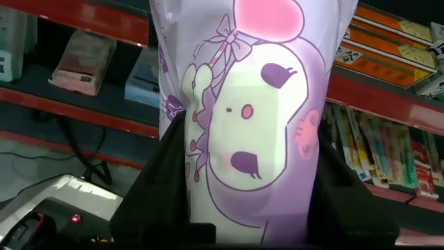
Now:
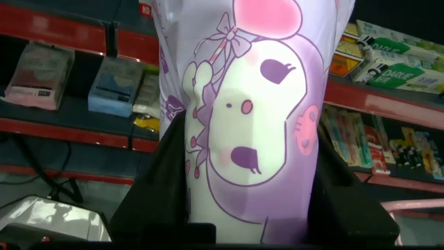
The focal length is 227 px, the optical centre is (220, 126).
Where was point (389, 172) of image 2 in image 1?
[437, 196]
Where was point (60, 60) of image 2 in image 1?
[102, 48]
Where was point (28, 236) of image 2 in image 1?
[62, 210]
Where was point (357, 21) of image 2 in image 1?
[432, 23]
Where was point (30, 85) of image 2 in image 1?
[74, 70]
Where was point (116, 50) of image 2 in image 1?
[156, 41]
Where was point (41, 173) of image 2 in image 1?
[77, 153]
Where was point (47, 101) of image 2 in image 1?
[88, 87]
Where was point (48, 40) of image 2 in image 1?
[94, 29]
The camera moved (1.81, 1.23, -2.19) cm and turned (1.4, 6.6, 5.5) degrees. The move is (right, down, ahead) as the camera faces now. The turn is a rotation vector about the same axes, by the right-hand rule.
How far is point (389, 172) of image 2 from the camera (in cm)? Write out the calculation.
In image 1: (437, 196)
Lens distortion: small
With the camera's turn undone = (437, 196) rotated by (-1.4, -6.6, -5.5) degrees = (398, 177)
Parallax in x = 398 - 389 = 9 px, too small to triangulate
Depth ≈ 87.6 cm
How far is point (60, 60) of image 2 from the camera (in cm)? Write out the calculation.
In image 1: (102, 48)
Lens distortion: small
With the camera's turn undone = (102, 48) rotated by (-1.4, -6.6, -5.5) degrees = (60, 62)
Parallax in y = 62 - 60 = 2 px, too small to triangulate
Depth ≈ 66.9 cm
